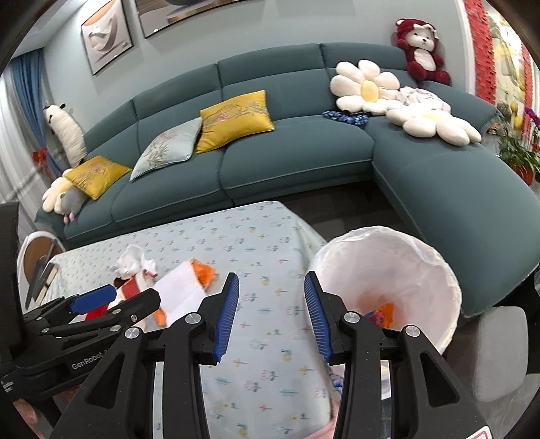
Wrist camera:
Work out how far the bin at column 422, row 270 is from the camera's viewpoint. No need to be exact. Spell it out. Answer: Thirty-one centimetres
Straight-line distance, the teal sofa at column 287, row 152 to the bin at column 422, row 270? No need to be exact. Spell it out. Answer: Sixty-nine centimetres
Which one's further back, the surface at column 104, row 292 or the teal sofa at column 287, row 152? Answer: The teal sofa at column 287, row 152
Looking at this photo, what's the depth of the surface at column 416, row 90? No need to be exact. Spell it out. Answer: Ninety-four centimetres
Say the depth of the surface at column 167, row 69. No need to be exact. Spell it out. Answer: One hundred nine centimetres
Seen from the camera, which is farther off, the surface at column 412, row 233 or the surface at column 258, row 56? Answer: The surface at column 258, row 56
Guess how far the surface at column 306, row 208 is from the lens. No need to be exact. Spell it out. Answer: One hundred fourteen centimetres
